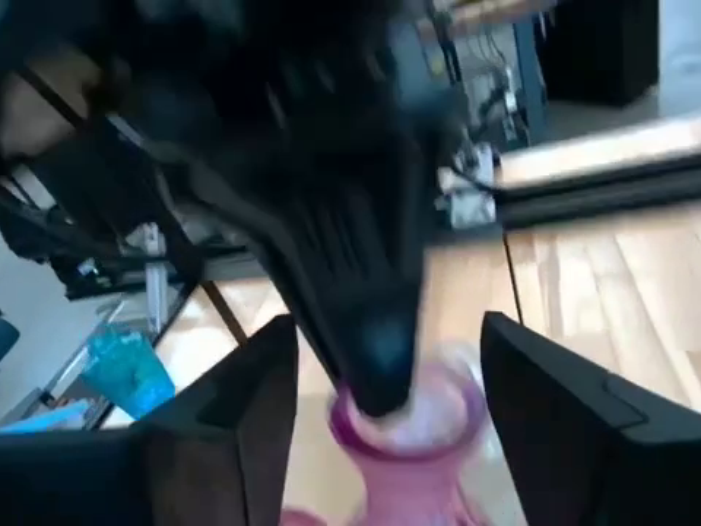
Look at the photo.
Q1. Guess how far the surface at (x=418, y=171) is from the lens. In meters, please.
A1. 0.112 meters

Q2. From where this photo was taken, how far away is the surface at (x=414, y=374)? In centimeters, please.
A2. 12.6 centimeters

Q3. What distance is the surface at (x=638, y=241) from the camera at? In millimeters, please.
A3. 463 millimeters

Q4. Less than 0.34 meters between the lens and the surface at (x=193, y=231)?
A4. no

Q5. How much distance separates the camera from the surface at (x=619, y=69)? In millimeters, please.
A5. 2191 millimeters

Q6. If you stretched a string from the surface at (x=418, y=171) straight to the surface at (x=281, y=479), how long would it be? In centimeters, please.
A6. 7.3 centimeters

